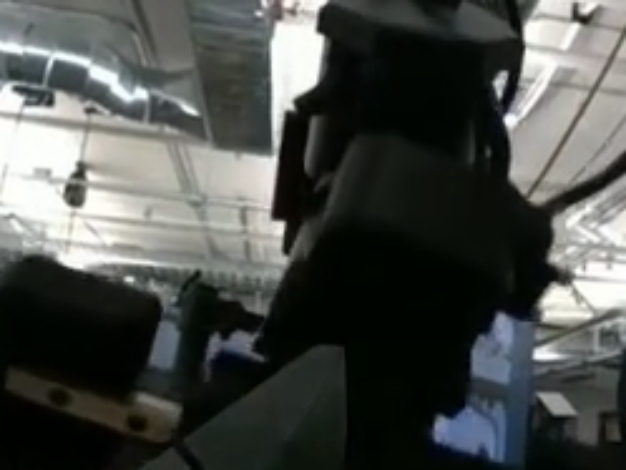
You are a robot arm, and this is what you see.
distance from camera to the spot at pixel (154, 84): 3860 millimeters
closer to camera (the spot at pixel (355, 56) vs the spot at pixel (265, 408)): The spot at pixel (265, 408)
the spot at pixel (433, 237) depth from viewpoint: 200 millimeters
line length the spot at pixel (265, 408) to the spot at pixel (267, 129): 3831 millimeters
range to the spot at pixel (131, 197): 5206 millimeters
